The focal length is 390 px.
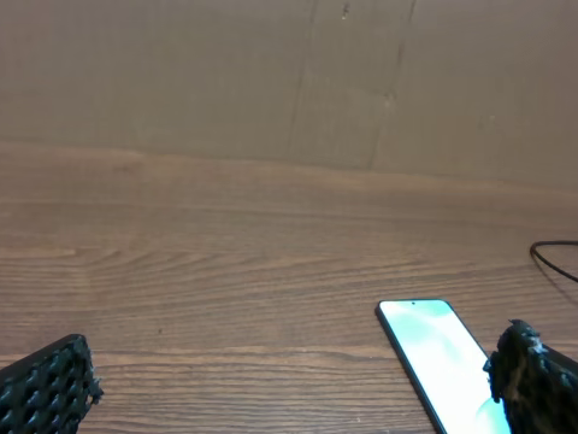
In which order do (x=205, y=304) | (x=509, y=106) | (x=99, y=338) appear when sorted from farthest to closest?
(x=509, y=106) > (x=205, y=304) > (x=99, y=338)

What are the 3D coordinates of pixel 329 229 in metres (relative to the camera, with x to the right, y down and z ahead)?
(0.049, 0.016, 0.481)

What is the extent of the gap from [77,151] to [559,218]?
74.2 cm

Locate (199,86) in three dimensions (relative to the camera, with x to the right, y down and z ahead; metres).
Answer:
(-0.127, -0.185, 0.552)

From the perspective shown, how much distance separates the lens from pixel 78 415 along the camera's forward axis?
86 millimetres

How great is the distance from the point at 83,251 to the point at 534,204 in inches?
26.71

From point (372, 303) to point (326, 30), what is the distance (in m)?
0.385

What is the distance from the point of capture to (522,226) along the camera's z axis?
0.579 meters

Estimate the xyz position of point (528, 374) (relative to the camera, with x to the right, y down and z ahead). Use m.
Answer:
(0.050, 0.033, 0.081)

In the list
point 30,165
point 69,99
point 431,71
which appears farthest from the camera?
point 431,71

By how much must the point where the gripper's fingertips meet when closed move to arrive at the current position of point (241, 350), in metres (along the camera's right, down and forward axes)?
(-0.035, 0.069, 0.208)

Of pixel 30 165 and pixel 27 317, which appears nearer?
pixel 27 317

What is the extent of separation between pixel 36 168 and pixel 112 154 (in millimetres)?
99

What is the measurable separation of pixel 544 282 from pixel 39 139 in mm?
685

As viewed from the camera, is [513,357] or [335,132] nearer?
[513,357]

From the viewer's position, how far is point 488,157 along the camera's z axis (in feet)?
2.282

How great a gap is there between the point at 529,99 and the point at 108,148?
0.680 meters

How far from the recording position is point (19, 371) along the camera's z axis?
0.230 ft

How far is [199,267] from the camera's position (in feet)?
1.247

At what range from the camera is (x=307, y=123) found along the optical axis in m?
0.607

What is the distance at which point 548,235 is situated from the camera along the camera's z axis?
1.854 feet

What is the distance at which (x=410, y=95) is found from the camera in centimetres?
61.5

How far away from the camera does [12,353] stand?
10.51 inches

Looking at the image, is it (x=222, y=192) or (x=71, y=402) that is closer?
(x=71, y=402)

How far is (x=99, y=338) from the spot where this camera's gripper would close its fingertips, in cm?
24.6

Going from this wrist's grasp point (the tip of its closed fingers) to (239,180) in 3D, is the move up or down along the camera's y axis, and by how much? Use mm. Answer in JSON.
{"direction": "up", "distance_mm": 86}

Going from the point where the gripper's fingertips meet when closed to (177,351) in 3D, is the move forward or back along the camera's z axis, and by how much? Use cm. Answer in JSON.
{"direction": "forward", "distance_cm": 19.7}
